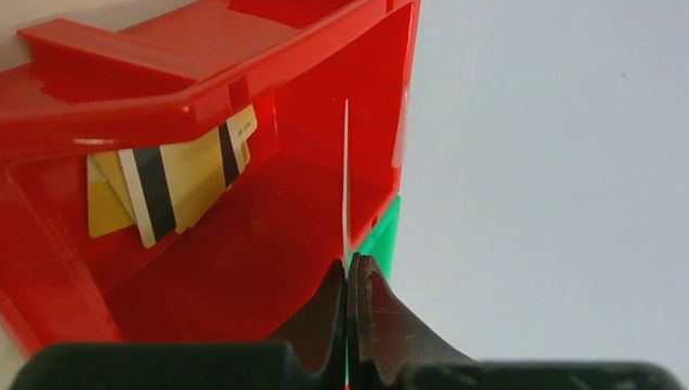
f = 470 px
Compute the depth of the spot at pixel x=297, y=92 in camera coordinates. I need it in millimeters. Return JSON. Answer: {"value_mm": 253}
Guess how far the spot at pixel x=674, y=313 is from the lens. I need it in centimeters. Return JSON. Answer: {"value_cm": 40.3}
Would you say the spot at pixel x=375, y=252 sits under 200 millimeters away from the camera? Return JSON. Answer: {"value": false}
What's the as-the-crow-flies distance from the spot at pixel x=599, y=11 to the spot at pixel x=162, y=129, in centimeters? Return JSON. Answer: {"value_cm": 33.0}
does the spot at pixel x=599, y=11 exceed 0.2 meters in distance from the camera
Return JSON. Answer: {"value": true}
